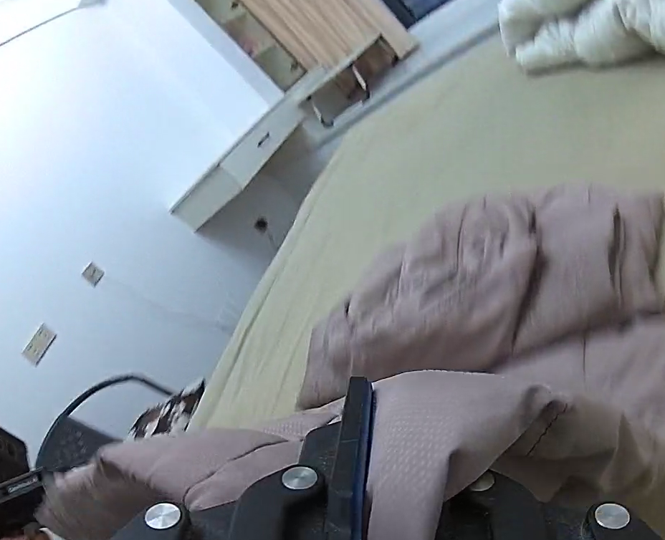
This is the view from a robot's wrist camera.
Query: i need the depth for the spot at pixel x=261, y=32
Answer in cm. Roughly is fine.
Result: 309 cm
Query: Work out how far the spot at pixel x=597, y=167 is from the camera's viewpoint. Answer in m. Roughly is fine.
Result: 0.47 m
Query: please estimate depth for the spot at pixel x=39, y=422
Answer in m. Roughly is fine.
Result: 1.58 m
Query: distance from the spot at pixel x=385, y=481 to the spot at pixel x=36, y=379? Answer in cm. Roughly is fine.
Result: 212 cm
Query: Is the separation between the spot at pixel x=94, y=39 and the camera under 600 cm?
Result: Yes
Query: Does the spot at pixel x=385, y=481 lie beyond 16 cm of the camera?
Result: No
